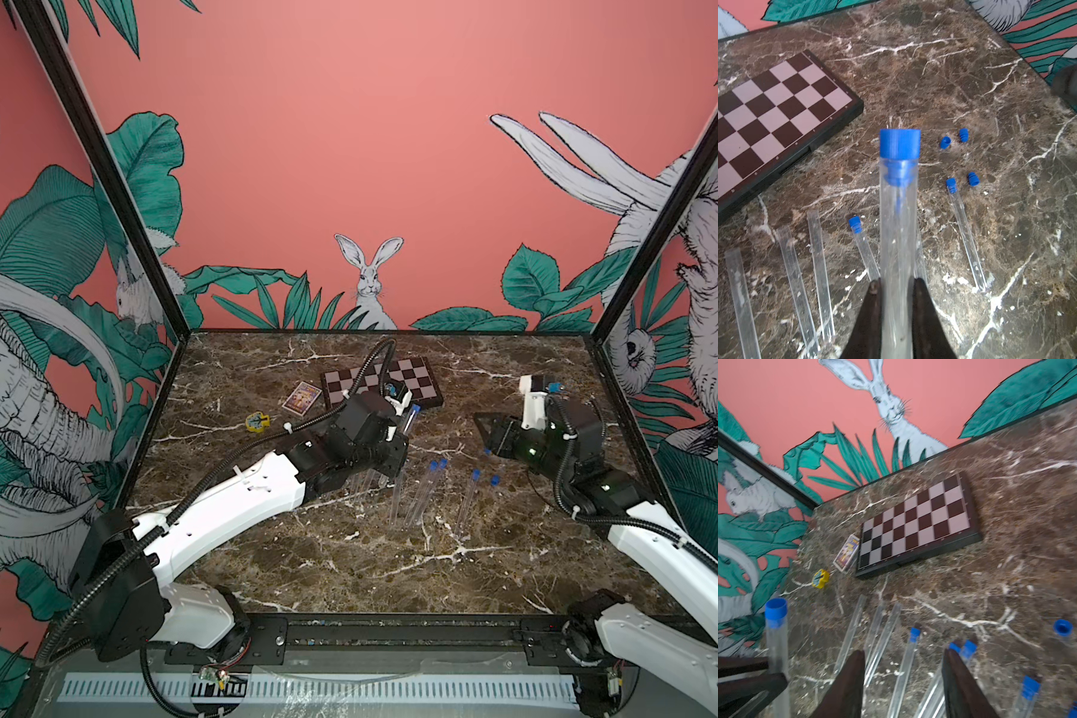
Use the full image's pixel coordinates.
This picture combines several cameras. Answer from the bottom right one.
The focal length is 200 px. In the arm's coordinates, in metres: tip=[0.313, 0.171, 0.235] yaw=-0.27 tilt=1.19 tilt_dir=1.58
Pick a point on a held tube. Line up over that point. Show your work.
Held tube: at (776, 648)
Where the gripper would land: (1005, 687)
Offset right in the picture ≈ -0.128 m
Offset up in the picture ≈ 0.017 m
Picture right, in the arm's axes = (cos(yaw), sin(yaw)) = (cos(-0.27), sin(-0.27)) = (0.964, -0.267)
Picture up, in the arm's axes = (-sin(yaw), cos(yaw)) = (0.267, 0.964)
Move = offset right · picture right + offset up · picture up = -0.128 · (0.964, -0.267) + 0.017 · (0.267, 0.964) = (-0.119, 0.051) m
Target = tip + move = (0.313, 0.171) + (-0.119, 0.051) = (0.194, 0.222) m
Distance to move = √((-0.119)² + 0.051²) = 0.129 m
Lined up before the move (within 0.02 m)? 0.129 ≥ 0.02, so no
